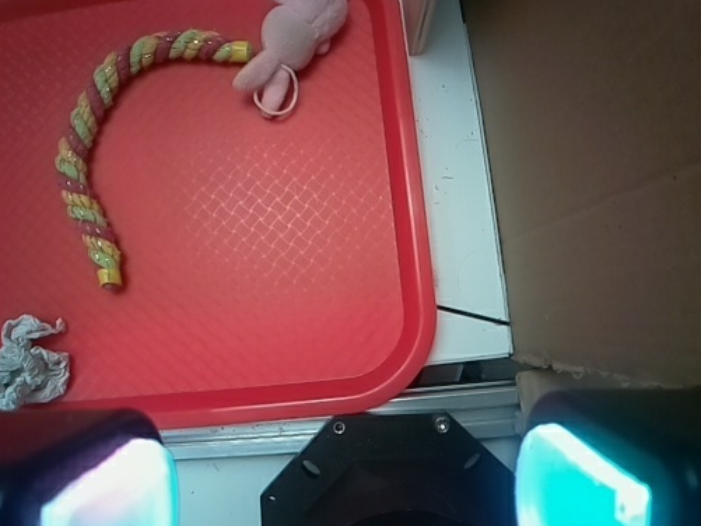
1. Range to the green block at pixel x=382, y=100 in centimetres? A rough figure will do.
Not visible
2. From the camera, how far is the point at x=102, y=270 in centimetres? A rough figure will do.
28 centimetres
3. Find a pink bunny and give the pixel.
x=293, y=20
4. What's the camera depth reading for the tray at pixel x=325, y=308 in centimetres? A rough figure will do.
29 centimetres
